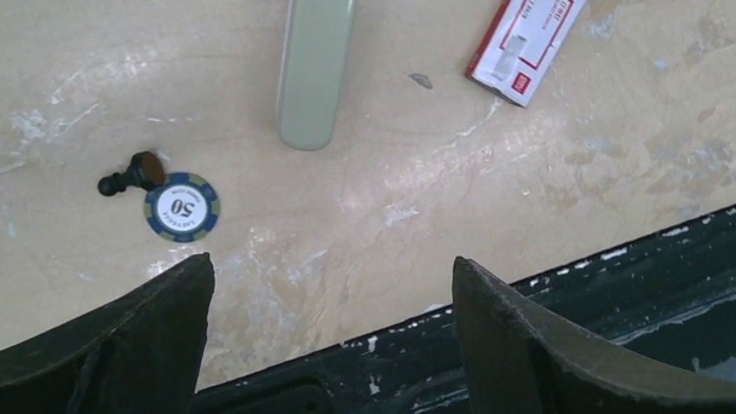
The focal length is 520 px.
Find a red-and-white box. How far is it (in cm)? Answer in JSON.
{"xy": [539, 7], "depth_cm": 28.1}
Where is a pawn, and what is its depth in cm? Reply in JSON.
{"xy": [143, 176], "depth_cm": 26.1}
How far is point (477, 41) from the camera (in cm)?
29.2
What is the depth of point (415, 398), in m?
0.34
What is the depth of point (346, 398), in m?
0.33
